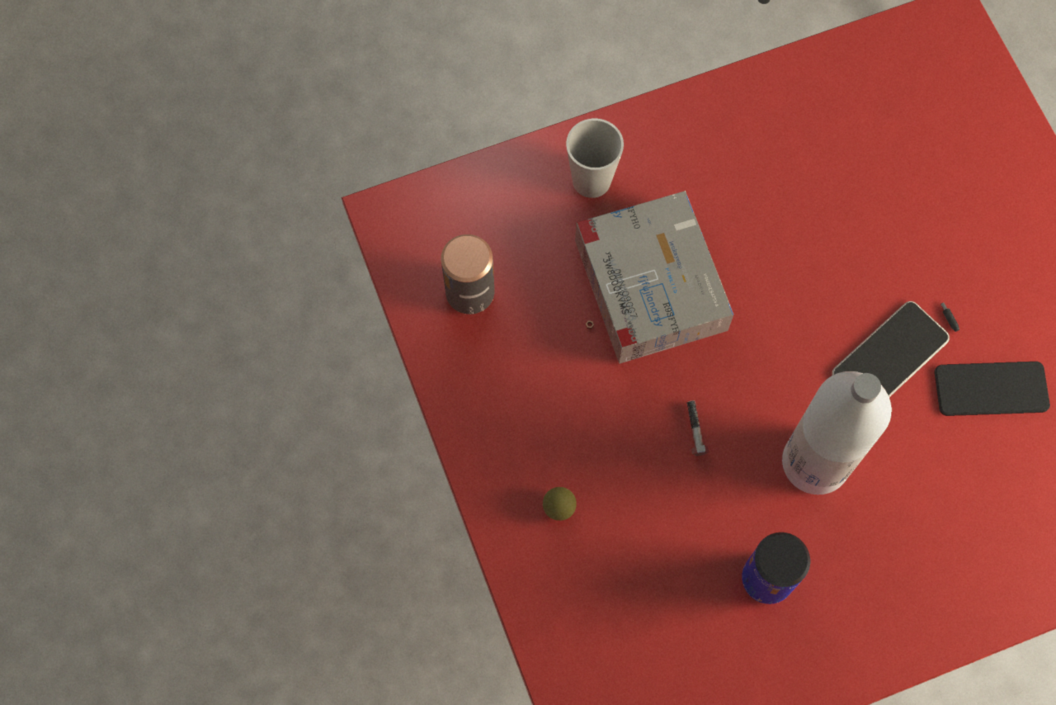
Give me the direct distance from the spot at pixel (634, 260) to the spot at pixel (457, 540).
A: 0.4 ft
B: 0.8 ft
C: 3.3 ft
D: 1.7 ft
C
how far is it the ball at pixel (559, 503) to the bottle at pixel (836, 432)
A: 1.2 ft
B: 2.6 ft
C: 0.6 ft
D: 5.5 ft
A
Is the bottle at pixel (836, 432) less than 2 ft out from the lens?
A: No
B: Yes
A
